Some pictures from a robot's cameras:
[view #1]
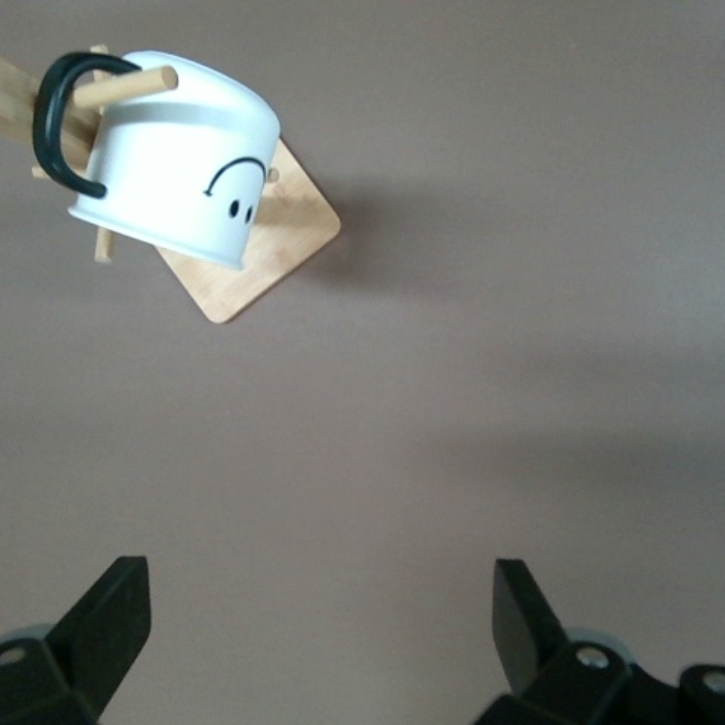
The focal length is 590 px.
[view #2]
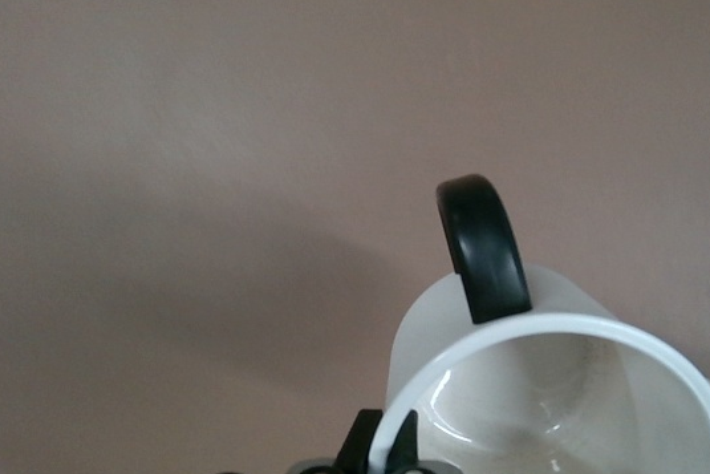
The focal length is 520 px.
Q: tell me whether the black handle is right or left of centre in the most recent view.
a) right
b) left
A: a)
